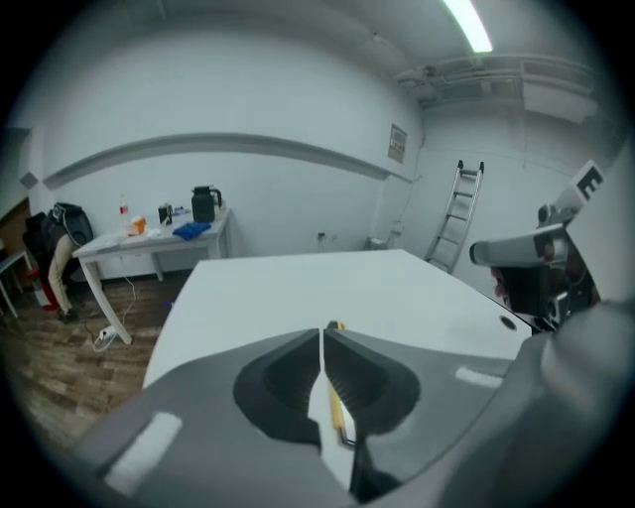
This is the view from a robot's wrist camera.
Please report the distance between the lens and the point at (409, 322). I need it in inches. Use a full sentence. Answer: The distance from the camera to the point at (409, 322) is 9.9 inches.
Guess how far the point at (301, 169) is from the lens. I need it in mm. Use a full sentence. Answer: From the lens, the point at (301, 169) is about 1547 millimetres away.
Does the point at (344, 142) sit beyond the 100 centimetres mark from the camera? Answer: yes
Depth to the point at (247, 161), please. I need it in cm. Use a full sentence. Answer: The point at (247, 161) has a depth from the camera of 127.2 centimetres.
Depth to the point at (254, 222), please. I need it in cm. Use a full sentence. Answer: From where the picture was taken, the point at (254, 222) is about 156.6 centimetres away.
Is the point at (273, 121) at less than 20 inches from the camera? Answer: no
